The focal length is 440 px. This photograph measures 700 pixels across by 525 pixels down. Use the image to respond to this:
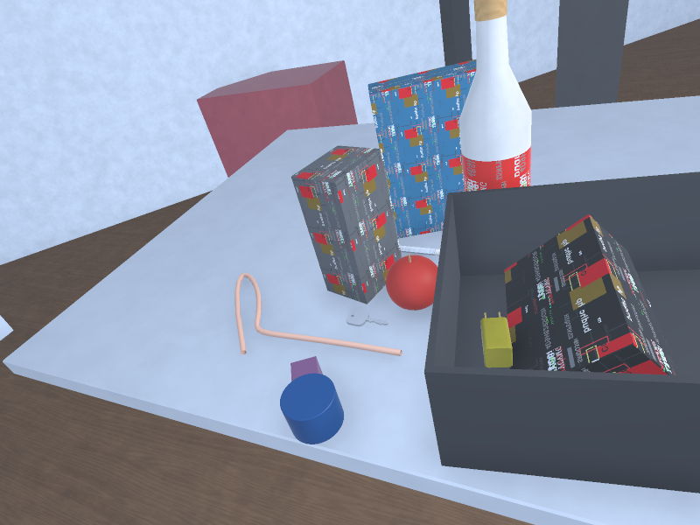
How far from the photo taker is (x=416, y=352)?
0.48 metres

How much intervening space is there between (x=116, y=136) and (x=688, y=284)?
266.8 cm

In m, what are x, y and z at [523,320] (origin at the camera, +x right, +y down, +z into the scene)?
(0.159, 0.053, 0.406)

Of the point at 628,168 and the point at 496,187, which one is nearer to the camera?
the point at 496,187

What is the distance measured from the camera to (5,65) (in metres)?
2.14

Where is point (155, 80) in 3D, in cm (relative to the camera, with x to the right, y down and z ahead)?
(-104.6, -97.6, 238.4)

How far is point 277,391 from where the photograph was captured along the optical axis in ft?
1.58

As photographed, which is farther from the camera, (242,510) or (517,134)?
(242,510)

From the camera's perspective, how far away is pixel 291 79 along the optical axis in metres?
2.26

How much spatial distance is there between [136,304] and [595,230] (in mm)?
629

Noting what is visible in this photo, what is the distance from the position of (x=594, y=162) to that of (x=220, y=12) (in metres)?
2.26

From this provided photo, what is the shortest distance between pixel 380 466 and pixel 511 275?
234 mm

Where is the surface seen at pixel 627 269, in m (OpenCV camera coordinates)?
(0.251, 0.006, 0.400)

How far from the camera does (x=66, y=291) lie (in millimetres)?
2119

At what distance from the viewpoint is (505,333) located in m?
0.38

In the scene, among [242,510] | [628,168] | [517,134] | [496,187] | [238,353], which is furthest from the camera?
[242,510]

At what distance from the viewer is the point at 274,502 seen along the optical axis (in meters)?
1.05

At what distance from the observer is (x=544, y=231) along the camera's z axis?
19.77 inches

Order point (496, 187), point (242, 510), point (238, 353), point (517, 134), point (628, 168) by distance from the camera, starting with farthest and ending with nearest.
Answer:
point (242, 510) > point (628, 168) > point (238, 353) > point (496, 187) > point (517, 134)

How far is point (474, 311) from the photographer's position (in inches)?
20.10

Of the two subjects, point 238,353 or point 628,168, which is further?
point 628,168

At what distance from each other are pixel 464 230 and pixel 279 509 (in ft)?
2.80

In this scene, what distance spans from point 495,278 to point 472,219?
0.285 feet
